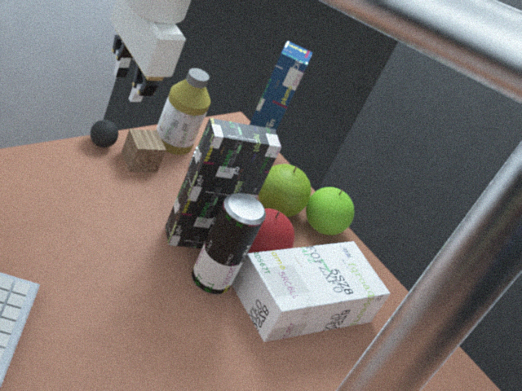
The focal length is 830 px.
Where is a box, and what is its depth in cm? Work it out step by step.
Location: (281, 86)
Edges: (268, 82), (293, 94)
Span in the image = sqrt((293 - 268)**2 + (94 - 82)**2) = 28 px
True span ~ 4.1 cm
Depth = focal length * true span / span in the image = 830 * 4.1 / 28 = 121.5 cm
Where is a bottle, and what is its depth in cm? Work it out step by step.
Location: (184, 112)
Edges: (168, 152), (200, 70)
Span in the image = sqrt((200 - 168)**2 + (152 - 70)**2) = 88 px
True span ~ 13.3 cm
Depth = focal length * true span / span in the image = 830 * 13.3 / 88 = 125.4 cm
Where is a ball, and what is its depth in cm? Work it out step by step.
Location: (103, 133)
Edges: (94, 123), (113, 142)
Span in the image = sqrt((113 - 94)**2 + (142 - 123)**2) = 27 px
True span ~ 3.7 cm
Depth = focal length * true span / span in the image = 830 * 3.7 / 27 = 113.7 cm
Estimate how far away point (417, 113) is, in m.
1.57
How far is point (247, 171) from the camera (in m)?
1.02
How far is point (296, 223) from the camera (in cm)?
122.0
